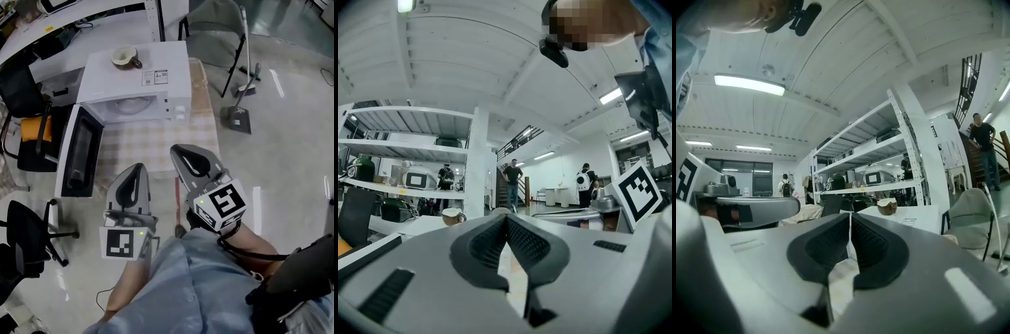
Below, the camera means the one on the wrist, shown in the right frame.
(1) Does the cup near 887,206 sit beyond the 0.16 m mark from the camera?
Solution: Yep.
